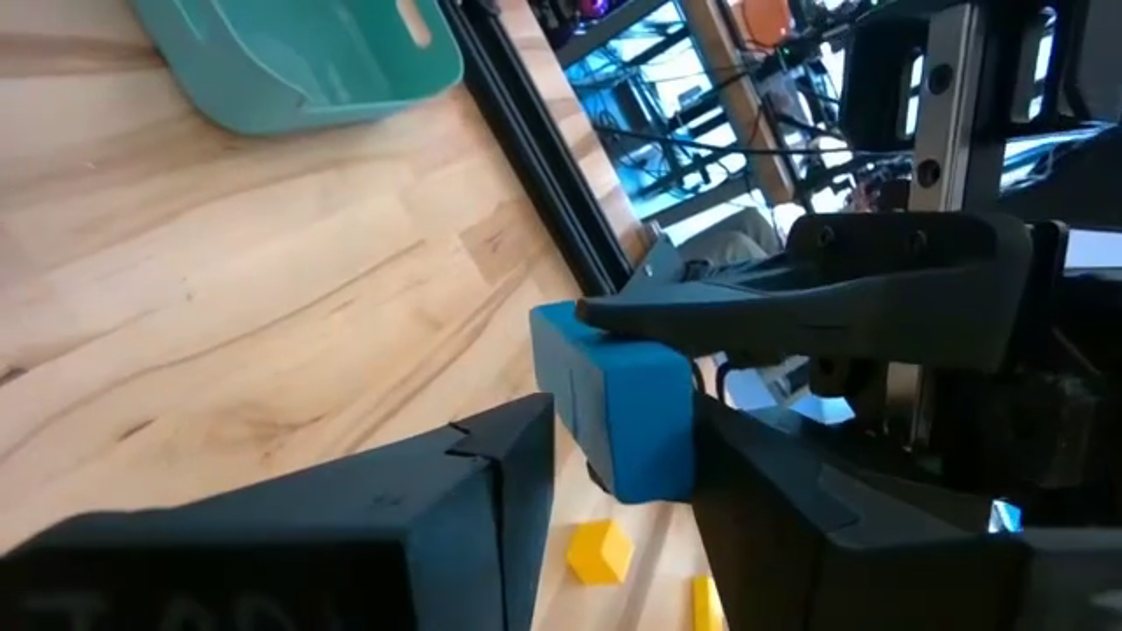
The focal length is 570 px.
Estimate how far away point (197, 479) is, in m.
0.220
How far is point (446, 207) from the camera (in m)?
0.389
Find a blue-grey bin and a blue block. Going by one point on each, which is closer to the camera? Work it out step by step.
Blue-grey bin: pixel (298, 49), depth: about 32.2 cm
Blue block: pixel (617, 382), depth: about 9.4 cm
Depths: 9.4 < 32.2
Answer: blue block
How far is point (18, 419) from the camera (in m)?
0.185
